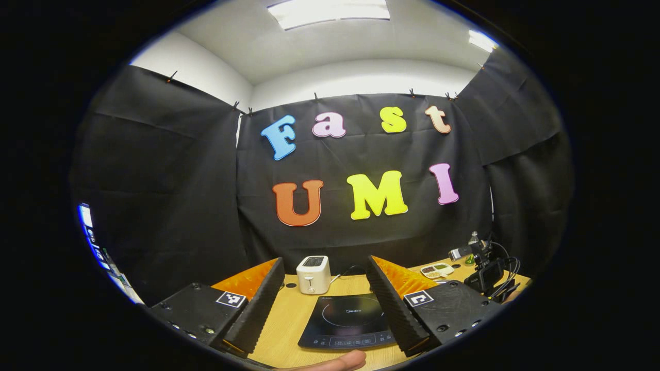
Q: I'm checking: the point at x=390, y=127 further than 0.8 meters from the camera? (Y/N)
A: Y.
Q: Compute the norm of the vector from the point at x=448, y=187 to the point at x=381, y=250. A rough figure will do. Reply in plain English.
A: The distance separating the point at x=448, y=187 and the point at x=381, y=250 is roughly 0.61 meters.
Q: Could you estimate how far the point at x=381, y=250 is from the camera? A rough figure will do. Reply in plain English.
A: The camera sees the point at x=381, y=250 at a depth of 0.86 meters.
